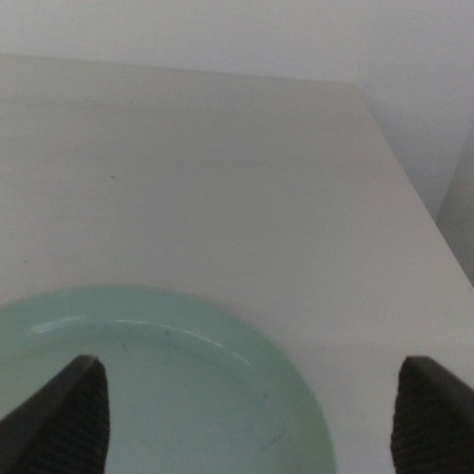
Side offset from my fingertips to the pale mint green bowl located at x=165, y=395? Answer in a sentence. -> Measured sideways from the fingers, the position of the pale mint green bowl located at x=165, y=395 is 3.4 centimeters to the left.
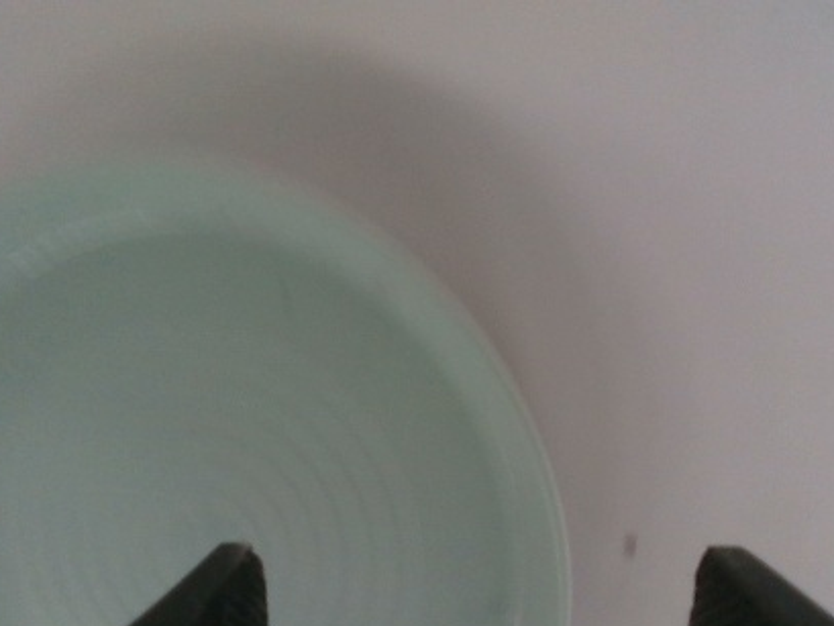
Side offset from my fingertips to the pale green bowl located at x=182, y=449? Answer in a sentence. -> Measured sideways from the fingers, the position of the pale green bowl located at x=182, y=449 is 7.0 centimeters to the left.
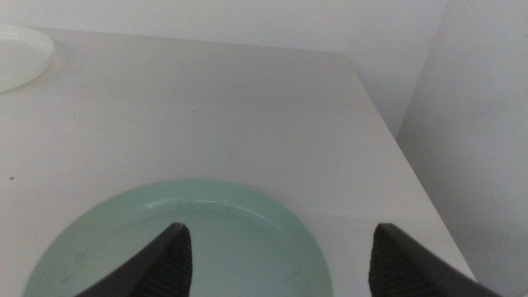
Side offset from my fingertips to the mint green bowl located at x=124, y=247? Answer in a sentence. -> Measured sideways from the fingers, the position of the mint green bowl located at x=124, y=247 is 10.5 centimeters to the left.
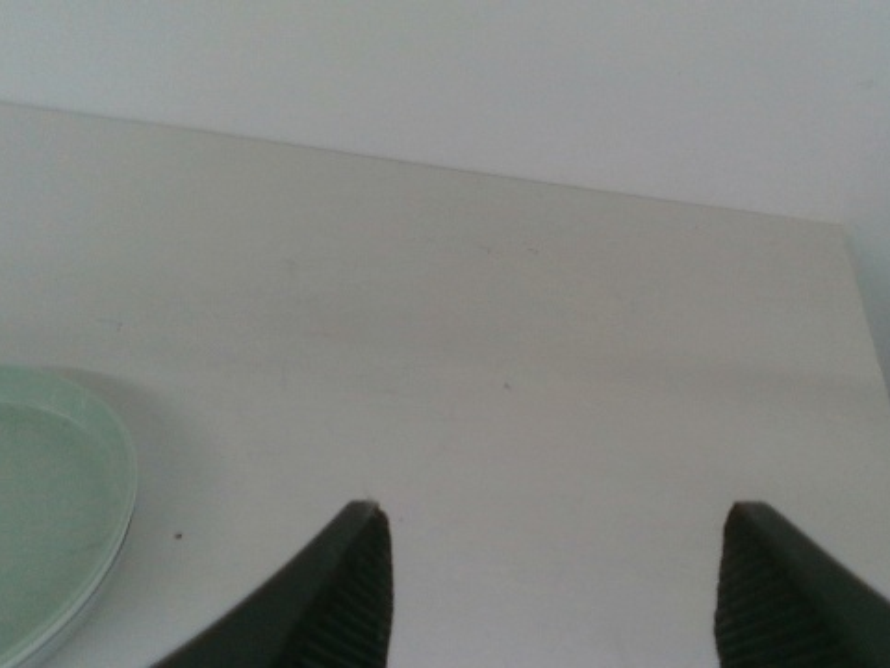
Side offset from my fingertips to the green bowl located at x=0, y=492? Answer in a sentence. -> Measured sideways from the fingers, the position of the green bowl located at x=0, y=492 is 24.2 centimeters to the left.
